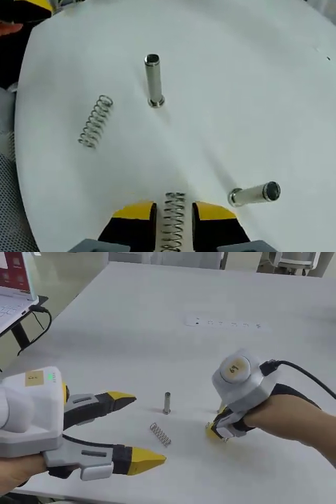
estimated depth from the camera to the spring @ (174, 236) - 11.4 cm.
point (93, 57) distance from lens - 20.8 cm.
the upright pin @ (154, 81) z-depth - 13.8 cm.
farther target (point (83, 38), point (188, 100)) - Point (83, 38).
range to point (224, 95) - 17.4 cm.
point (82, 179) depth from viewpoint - 13.5 cm.
